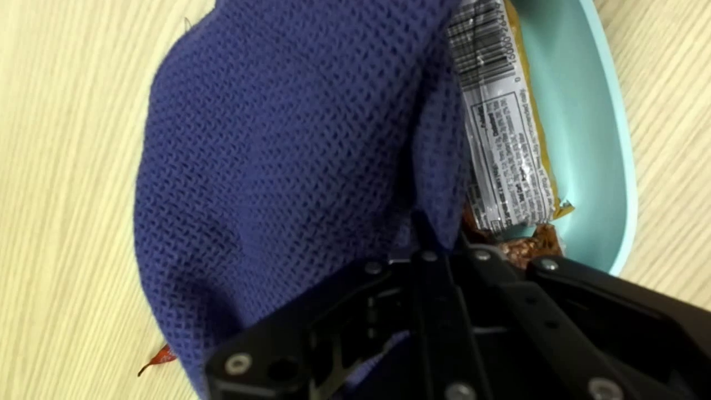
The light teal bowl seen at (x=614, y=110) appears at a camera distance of 155 mm.
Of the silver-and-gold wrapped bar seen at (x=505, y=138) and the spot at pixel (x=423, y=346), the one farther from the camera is the silver-and-gold wrapped bar seen at (x=505, y=138).
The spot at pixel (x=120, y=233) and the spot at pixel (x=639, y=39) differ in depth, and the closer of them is the spot at pixel (x=639, y=39).
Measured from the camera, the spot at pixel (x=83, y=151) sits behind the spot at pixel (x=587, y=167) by 75 mm.
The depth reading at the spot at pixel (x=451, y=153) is 134 mm.
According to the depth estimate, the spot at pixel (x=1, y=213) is 278 mm from the camera.
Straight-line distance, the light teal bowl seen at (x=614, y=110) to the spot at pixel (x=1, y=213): 367 mm.
